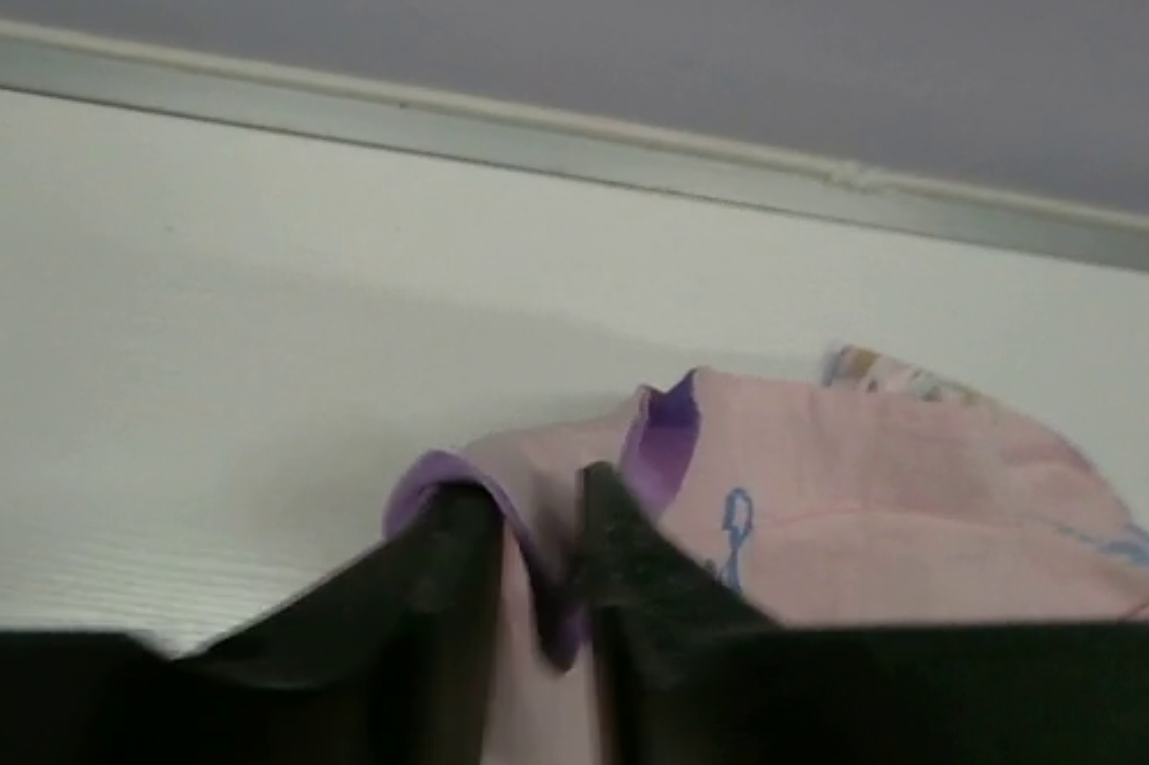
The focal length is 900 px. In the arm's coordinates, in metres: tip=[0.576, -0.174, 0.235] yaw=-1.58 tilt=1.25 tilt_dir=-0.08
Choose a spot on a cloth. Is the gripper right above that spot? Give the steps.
Cloth: pixel (913, 506)
Where the gripper would land: (441, 603)
Offset right in the image: about 0.185 m
Offset up in the image: about 0.038 m
Image right, in the arm's axes = (cos(yaw), sin(yaw)) = (cos(-1.58), sin(-1.58)) = (-0.009, -1.000)
Image up, in the arm's axes = (-sin(yaw), cos(yaw)) = (1.000, -0.009)
Move = offset right * image right + offset up * image up = 0.185 * (-0.009, -1.000) + 0.038 * (1.000, -0.009) = (0.036, -0.185) m
Goal = tip + move = (0.576, -0.174) + (0.036, -0.185) = (0.612, -0.359) m
Length of the move = sqrt(0.036^2 + (-0.185)^2) = 0.188 m
Lined up (within 0.02 m)? 0.188 >= 0.02, so no
